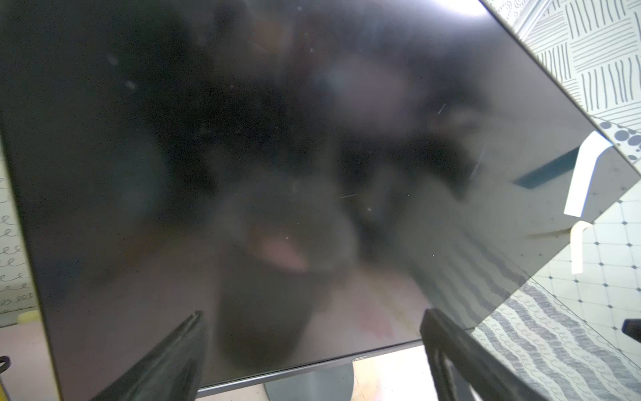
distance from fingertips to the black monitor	3 inches
